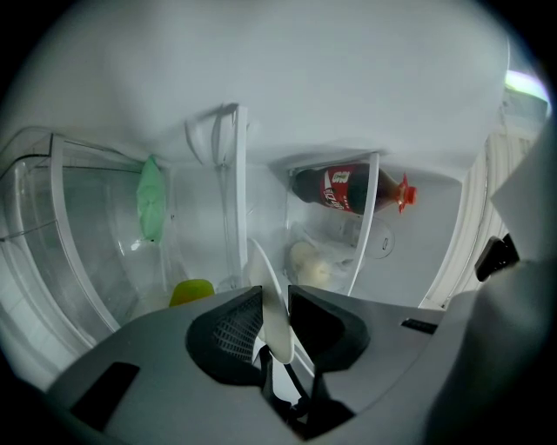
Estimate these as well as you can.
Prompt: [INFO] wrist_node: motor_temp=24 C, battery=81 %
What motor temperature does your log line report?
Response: 24 C

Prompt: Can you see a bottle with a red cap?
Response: Yes, there is one.

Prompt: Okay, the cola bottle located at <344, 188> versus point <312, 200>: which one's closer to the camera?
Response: cola bottle located at <344, 188>

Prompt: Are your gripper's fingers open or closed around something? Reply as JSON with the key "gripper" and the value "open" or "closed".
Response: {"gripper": "closed"}

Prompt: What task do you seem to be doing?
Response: Moving a white item into or out of a fridge

